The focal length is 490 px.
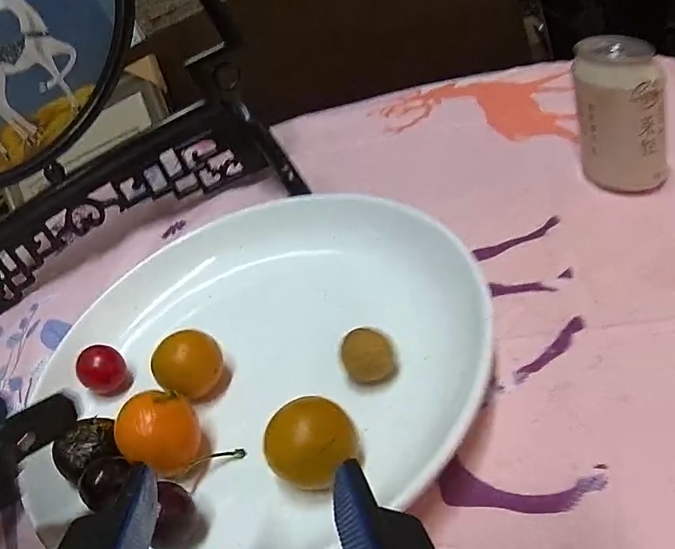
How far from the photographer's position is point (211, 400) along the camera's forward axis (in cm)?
24.5

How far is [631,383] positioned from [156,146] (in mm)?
398

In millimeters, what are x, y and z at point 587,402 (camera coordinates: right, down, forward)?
(108, 49, 185)

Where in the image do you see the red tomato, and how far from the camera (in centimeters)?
(101,367), 25.2 centimeters

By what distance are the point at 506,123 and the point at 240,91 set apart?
22.9 cm

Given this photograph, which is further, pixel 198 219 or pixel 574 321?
pixel 198 219

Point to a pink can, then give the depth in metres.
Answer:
[621,116], 0.252 metres

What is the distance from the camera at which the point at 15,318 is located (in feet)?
1.353

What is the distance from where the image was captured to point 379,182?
0.379 meters

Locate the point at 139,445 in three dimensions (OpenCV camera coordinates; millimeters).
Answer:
(-84, 73, 190)

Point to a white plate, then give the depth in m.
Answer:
(301, 252), 0.315 m

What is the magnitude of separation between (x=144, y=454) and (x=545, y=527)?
16.7 cm

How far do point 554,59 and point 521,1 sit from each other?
13.8 centimetres

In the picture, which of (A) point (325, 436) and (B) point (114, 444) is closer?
(A) point (325, 436)

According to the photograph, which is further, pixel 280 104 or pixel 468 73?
pixel 280 104

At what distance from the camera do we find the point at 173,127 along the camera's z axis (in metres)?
0.408

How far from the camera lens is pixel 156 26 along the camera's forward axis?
3.437ft

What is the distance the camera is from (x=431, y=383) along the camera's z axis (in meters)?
0.209

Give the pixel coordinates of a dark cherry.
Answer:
(174, 515)

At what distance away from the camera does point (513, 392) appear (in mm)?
202

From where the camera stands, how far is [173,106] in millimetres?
1120
